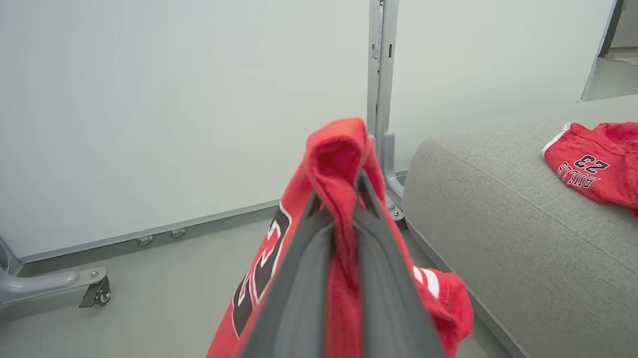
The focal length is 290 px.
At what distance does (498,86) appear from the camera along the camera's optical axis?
3.088 ft

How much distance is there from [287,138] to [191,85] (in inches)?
10.55

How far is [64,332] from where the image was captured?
2.093ft

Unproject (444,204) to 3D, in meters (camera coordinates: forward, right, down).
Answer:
(0.561, 0.247, 0.050)

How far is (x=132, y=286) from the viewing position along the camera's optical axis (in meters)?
0.734

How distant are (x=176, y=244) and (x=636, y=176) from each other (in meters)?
0.979

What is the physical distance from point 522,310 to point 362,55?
647 mm

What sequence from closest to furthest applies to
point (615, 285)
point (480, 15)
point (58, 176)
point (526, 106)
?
point (615, 285) < point (58, 176) < point (480, 15) < point (526, 106)

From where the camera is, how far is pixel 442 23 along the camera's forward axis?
0.767m

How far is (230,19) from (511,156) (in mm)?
630

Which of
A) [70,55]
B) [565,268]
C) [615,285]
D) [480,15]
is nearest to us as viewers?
[615,285]

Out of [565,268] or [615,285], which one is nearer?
[615,285]

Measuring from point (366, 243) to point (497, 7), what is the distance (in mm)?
1035

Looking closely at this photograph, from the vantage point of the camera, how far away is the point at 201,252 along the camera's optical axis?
819mm

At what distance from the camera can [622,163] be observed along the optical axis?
14.33 inches

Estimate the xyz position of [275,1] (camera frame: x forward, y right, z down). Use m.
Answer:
(0.619, -0.097, -0.396)

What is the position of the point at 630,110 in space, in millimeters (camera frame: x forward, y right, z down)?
(637, 774, -167)

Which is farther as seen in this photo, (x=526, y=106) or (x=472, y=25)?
(x=526, y=106)

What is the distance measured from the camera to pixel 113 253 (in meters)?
0.831

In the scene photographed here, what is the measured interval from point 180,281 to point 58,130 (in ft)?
1.420

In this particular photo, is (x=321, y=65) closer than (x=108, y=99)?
No

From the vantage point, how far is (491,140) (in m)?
0.550

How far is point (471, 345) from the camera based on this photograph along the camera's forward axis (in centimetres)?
56.6
